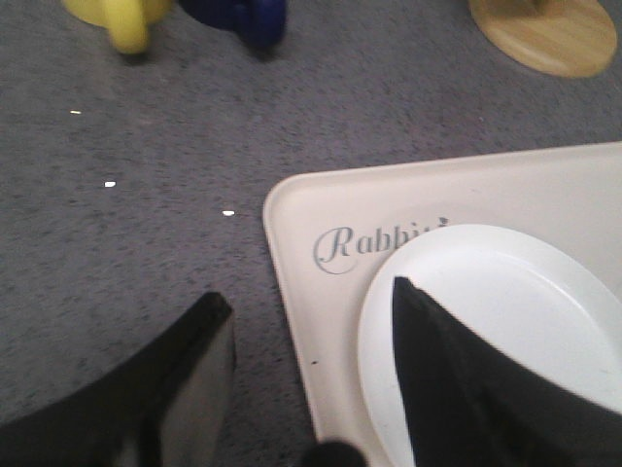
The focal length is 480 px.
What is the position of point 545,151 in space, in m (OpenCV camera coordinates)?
(0.179, -0.046, 0.368)

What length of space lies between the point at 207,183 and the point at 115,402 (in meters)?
0.255

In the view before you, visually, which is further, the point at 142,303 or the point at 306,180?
the point at 306,180

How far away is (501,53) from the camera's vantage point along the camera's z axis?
1.468ft

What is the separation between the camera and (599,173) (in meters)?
0.385

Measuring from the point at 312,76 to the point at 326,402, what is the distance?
0.818 feet

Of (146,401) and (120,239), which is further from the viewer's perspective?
(120,239)

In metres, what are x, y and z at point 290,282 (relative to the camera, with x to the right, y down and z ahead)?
(-0.013, 0.043, 0.289)

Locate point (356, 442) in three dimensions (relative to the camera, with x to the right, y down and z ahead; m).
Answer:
(0.023, 0.121, 0.253)

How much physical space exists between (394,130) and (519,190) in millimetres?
104

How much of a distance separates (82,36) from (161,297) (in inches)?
8.71

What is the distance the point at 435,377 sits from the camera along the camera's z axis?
9.4 centimetres

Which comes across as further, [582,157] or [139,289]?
[582,157]

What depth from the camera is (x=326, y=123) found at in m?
0.364

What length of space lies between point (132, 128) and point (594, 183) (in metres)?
0.350

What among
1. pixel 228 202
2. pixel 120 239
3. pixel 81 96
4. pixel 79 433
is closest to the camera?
pixel 79 433

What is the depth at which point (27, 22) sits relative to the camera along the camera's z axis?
1.187 ft

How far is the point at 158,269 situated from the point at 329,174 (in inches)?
4.96

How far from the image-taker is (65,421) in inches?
2.61

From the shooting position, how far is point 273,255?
0.937 feet

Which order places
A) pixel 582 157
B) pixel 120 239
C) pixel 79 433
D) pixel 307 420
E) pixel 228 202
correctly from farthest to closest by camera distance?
1. pixel 582 157
2. pixel 228 202
3. pixel 120 239
4. pixel 307 420
5. pixel 79 433

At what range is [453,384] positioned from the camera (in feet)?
0.278

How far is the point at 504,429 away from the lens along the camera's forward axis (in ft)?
0.228
